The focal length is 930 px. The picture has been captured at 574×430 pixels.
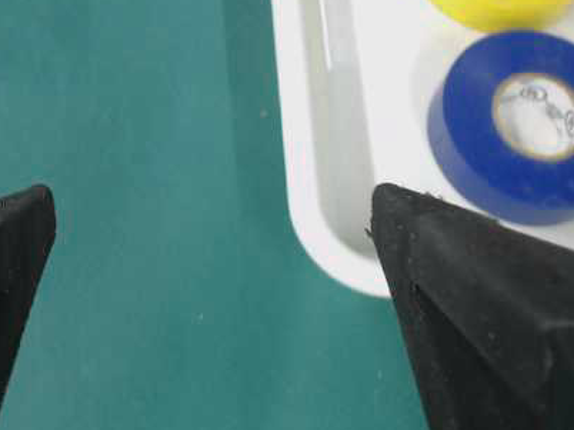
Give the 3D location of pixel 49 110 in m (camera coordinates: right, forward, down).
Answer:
(-0.087, 0.333, -0.038)

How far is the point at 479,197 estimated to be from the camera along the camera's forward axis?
340mm

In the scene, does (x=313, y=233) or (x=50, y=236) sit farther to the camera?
(x=313, y=233)

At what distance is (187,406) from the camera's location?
30.1 centimetres

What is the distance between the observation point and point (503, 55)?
354 mm

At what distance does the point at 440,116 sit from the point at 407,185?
2.8 cm

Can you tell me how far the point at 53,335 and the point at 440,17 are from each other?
0.199 metres

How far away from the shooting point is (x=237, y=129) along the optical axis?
343 millimetres

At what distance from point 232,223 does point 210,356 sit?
48mm

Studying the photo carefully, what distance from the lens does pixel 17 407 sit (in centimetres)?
29.1

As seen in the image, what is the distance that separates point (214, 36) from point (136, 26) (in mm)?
31

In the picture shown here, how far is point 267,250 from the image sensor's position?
0.326 meters

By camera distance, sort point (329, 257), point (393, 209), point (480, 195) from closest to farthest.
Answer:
point (393, 209)
point (329, 257)
point (480, 195)

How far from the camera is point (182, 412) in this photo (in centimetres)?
30.0

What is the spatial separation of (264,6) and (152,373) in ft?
0.502

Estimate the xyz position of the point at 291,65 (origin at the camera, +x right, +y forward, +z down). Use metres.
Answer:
(0.002, 0.311, -0.050)

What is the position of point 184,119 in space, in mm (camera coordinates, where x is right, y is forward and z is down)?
(-38, 341, -35)

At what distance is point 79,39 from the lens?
0.347m

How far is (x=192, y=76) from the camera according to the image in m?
0.349

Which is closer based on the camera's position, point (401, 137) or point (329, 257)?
point (329, 257)

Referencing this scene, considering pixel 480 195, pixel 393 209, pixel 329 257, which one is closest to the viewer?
pixel 393 209

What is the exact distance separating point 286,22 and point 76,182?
92mm

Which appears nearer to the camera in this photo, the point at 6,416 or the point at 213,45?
the point at 6,416
